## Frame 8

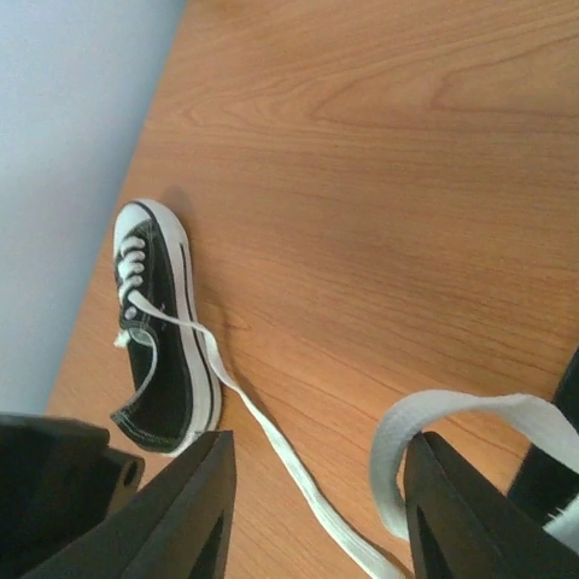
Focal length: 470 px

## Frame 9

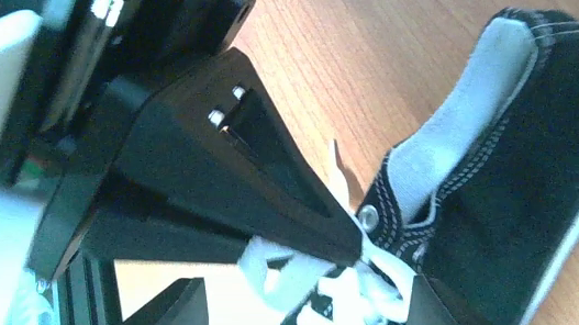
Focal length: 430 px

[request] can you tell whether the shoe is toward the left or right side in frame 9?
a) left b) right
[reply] b
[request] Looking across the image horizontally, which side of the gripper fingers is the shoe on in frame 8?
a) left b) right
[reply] a
